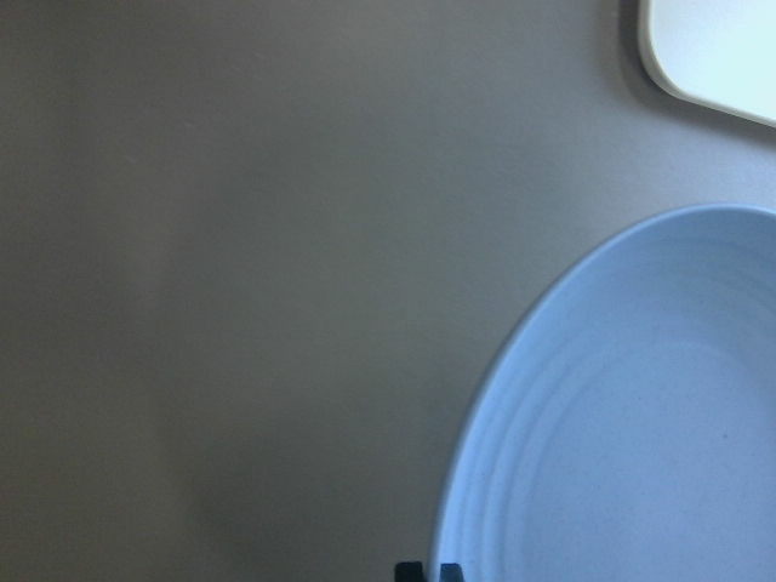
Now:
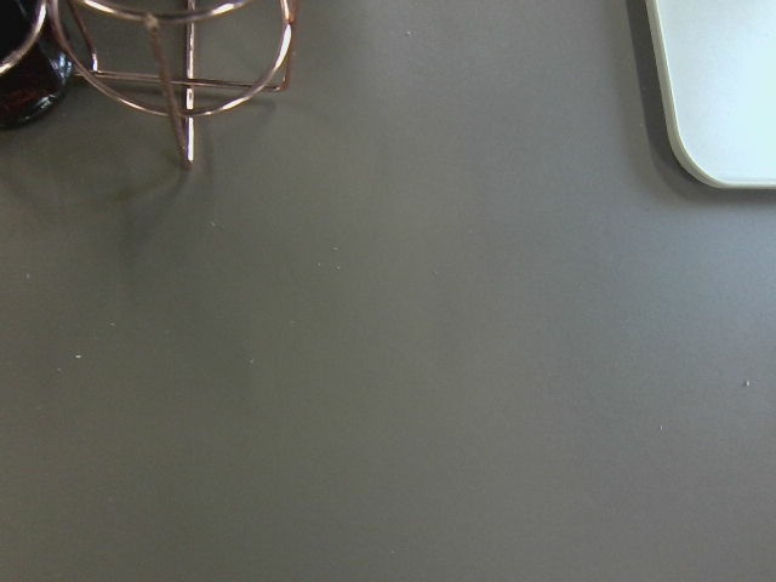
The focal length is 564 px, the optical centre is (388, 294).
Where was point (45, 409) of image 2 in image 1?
out of view
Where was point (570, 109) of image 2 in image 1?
out of view
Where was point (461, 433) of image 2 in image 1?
[380, 296]
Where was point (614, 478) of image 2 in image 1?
hidden
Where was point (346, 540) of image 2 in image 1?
[233, 388]
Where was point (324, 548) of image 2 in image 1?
[206, 394]
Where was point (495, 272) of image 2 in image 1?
[445, 131]
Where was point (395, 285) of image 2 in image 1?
[333, 118]
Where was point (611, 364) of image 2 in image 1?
[547, 257]
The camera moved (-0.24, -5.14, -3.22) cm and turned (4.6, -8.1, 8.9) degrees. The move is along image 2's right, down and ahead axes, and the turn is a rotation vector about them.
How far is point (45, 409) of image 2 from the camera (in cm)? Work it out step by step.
Same point in image 1: out of view, so can't triangulate
Depth ≈ 24.2 cm
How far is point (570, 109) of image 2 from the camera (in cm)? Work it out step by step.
Same point in image 1: out of view, so can't triangulate
Depth ≈ 33.8 cm
